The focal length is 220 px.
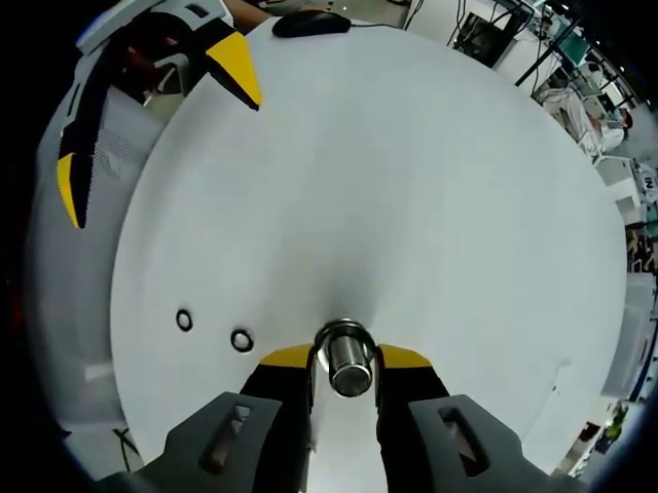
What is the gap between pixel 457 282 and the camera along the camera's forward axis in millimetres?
151

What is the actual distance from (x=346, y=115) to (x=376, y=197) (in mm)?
83

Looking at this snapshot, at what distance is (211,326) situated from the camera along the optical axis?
5.55 inches

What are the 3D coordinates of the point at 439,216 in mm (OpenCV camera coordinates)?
(80, -28, 157)

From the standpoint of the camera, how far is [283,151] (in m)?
0.159

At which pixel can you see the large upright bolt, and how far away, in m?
(349, 365), 0.083 m

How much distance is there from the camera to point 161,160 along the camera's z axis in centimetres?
15.6

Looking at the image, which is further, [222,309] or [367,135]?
[367,135]

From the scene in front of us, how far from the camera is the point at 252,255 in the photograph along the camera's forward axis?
5.85 inches

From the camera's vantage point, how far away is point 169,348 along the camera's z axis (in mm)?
136

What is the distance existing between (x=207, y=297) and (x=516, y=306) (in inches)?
10.66

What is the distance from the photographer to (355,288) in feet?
0.487

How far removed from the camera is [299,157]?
159 millimetres

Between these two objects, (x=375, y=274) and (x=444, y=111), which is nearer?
(x=375, y=274)

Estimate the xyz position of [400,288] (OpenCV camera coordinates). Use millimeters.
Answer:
(45, 26, 149)

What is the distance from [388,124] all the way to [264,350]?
209 millimetres

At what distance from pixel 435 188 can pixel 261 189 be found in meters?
0.137

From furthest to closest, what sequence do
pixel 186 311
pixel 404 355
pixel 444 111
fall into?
pixel 444 111 → pixel 186 311 → pixel 404 355
